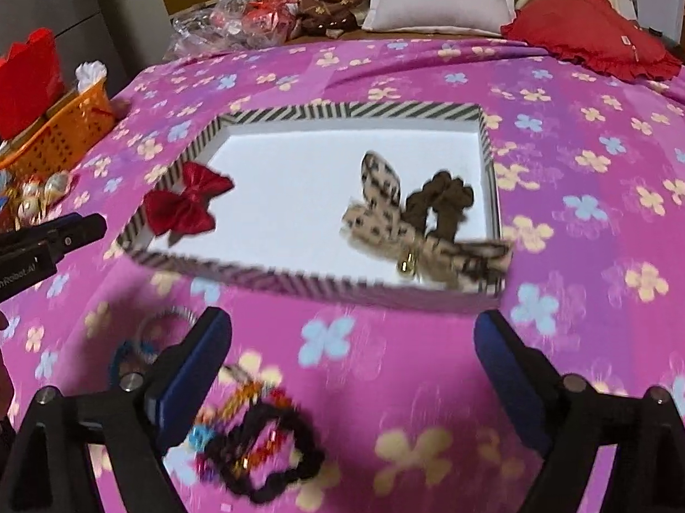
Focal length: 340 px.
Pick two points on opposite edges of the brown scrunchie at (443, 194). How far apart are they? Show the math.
Physical span: about 4.5 cm
Opposite edges: (413, 191), (462, 217)
Span in the image = sqrt((462 - 413)^2 + (217 - 191)^2) = 55 px
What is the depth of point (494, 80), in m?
0.45
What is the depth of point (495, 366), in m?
0.09
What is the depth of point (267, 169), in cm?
36.0
